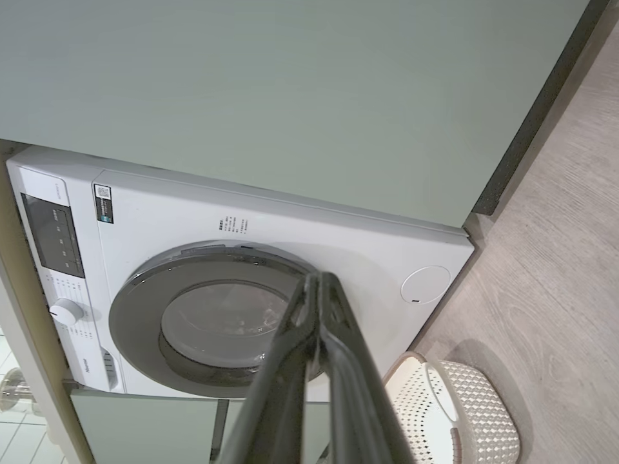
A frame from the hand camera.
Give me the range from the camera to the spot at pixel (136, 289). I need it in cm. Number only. 55.4
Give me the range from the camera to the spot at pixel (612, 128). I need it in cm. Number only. 43.4
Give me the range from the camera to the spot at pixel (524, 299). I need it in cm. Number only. 53.2
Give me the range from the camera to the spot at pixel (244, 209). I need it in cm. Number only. 52.0
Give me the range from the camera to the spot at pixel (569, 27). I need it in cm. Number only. 43.0
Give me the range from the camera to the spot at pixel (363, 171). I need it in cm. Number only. 51.5
